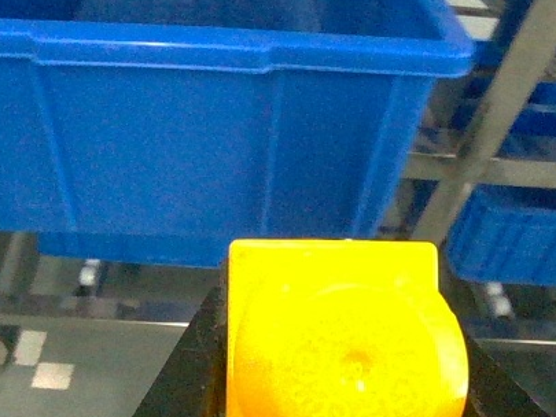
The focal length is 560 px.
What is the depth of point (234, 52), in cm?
28.7
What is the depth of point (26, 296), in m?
0.86
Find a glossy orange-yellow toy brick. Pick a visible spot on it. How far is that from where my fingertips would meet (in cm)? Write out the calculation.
Where the fingertips would meet: at (311, 313), depth ≈ 10.0 cm
Glossy orange-yellow toy brick: at (346, 387), depth ≈ 6.4 cm
Forward = object depth - fingertip depth = 6.4 - 10.0 = -3.6 cm
Right of the fingertips ≈ 0.1 cm
Down from the fingertips ≈ 0.1 cm
Total distance = √(forward² + right² + down²) = √((-3.6)² + 0.1² + 0.1²) = 3.6 cm
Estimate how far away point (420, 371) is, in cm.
6.5
